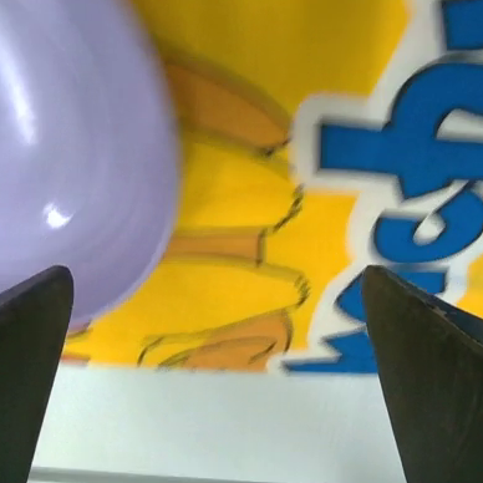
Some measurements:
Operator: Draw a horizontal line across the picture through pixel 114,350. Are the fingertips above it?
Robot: Yep.
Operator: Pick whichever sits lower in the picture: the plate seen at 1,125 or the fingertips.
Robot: The fingertips.
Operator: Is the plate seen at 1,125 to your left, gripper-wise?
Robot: Yep.
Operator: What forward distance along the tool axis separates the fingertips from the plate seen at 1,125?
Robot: 2.0 in.
